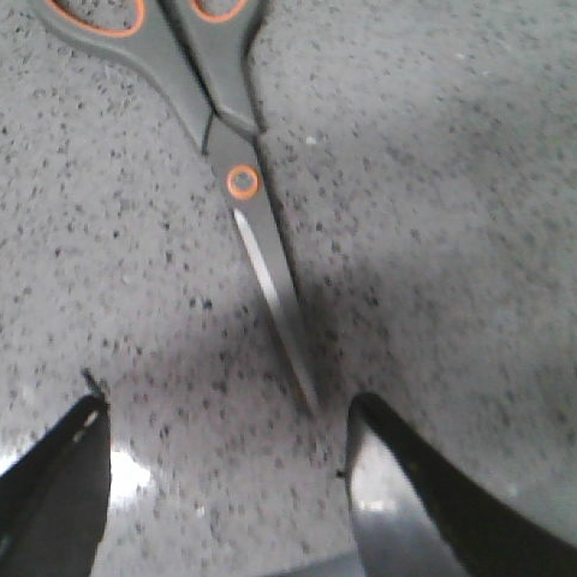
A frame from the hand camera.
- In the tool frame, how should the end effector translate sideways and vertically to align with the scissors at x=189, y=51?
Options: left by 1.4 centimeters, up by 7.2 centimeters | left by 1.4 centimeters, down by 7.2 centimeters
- left by 1.4 centimeters, up by 7.2 centimeters
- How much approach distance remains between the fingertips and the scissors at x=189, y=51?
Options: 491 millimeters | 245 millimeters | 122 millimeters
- 122 millimeters
